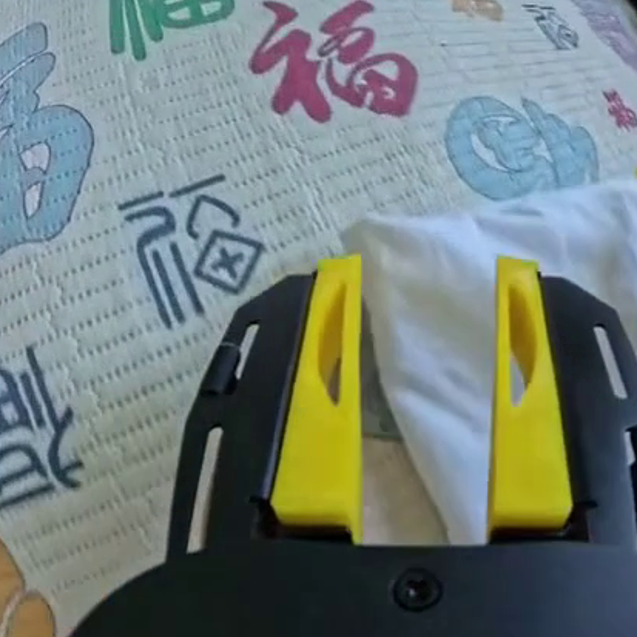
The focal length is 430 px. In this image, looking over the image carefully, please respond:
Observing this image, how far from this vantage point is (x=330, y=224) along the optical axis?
0.214 metres

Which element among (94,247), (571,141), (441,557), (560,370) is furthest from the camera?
(571,141)

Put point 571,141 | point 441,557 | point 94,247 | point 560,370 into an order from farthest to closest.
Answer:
1. point 571,141
2. point 94,247
3. point 560,370
4. point 441,557

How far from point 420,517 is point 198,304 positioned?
0.142 meters

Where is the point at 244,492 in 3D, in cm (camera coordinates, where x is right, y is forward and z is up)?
(-1.3, 7.3, -3.0)

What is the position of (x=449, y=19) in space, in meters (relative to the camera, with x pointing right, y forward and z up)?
(0.089, 0.262, 0.223)

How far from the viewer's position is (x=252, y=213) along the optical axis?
8.19 inches

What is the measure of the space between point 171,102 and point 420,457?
0.714 ft

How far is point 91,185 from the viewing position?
196 millimetres

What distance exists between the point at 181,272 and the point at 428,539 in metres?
0.170

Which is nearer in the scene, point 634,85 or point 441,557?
point 441,557

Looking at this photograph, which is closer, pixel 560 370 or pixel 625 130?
pixel 560 370

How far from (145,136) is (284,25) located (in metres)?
0.113

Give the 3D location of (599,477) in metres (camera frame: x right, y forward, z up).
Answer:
(0.045, 0.060, -0.029)

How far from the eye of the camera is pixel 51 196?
19.2 centimetres

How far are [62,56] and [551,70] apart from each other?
35.4 centimetres

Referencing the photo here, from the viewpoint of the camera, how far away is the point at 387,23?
24.8cm

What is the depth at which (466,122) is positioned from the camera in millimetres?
242

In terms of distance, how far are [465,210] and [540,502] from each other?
0.646 ft

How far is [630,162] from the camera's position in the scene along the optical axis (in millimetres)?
274

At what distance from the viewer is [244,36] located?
22.7 centimetres

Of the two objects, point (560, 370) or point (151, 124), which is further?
point (151, 124)

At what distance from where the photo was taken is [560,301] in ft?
0.298
